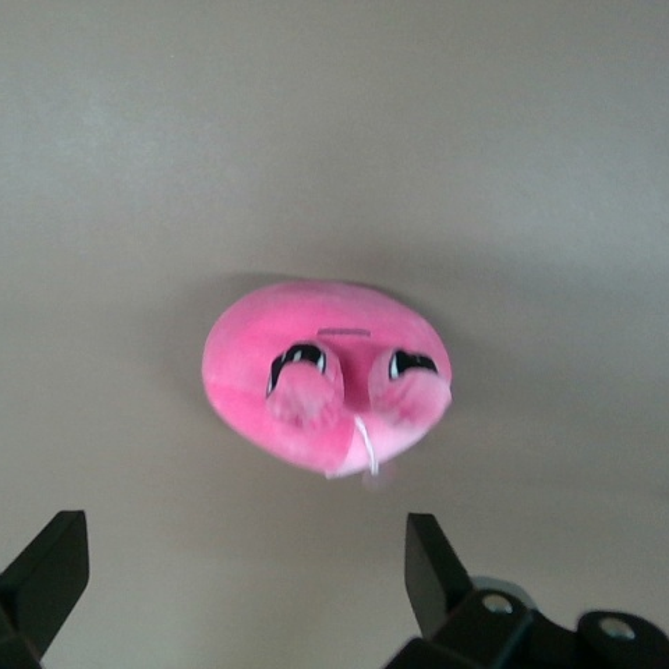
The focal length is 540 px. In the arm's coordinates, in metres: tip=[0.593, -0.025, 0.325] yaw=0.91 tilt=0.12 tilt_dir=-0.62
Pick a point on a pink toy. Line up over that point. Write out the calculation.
Pink toy: pixel (326, 372)
Going straight down, the gripper lands at: (263, 369)
Offset right in the picture ~ 0.038 m
Offset up in the picture ~ 0.011 m
Picture right, in the arm's axes = (cos(yaw), sin(yaw)) = (cos(0.91), sin(0.91)) = (0.614, 0.790)
Picture up, in the arm's axes = (-sin(yaw), cos(yaw)) = (-0.790, 0.614)
Move = offset right * picture right + offset up * picture up = 0.038 * (0.614, 0.790) + 0.011 * (-0.790, 0.614) = (0.015, 0.037) m
Goal = tip + move = (0.593, -0.025) + (0.015, 0.037) = (0.608, 0.012) m
Distance to move = sqrt(0.015**2 + 0.037**2) = 0.040 m
Lined up already (within 0.02 m)? 0.040 >= 0.02, so no
